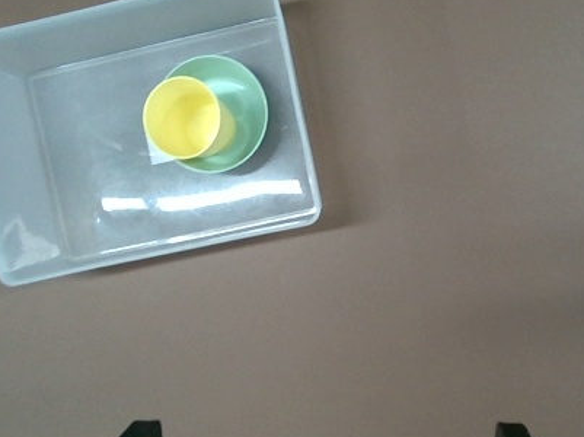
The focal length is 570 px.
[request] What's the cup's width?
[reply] roughly 75 mm
